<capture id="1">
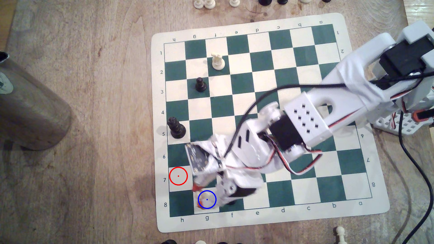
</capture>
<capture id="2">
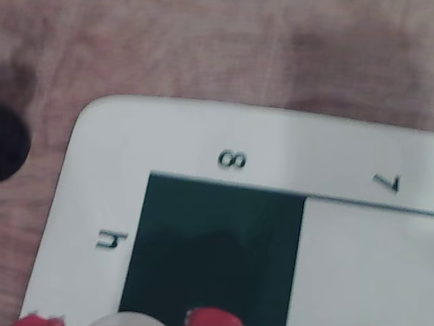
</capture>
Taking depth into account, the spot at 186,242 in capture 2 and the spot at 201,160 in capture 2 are 21 mm apart.
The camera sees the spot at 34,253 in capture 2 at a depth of 188 mm.
